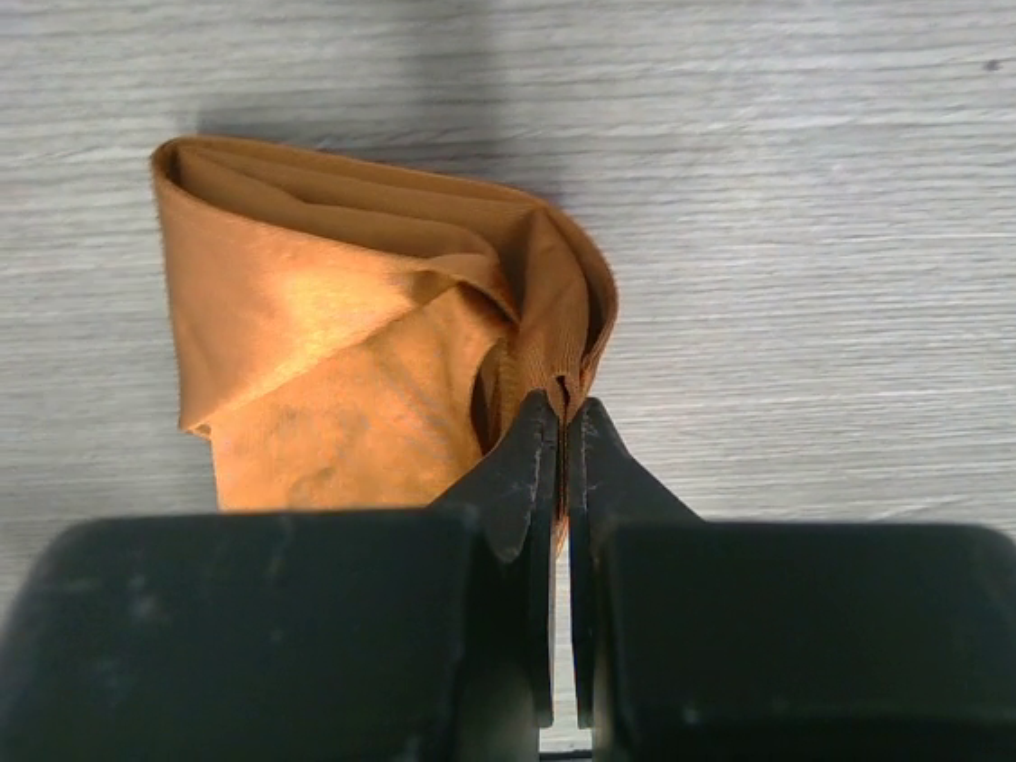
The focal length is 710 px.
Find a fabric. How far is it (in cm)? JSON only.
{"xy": [370, 315], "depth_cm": 16.2}
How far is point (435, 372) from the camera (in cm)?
17.0
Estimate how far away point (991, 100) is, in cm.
16.9
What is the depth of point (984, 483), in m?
0.240
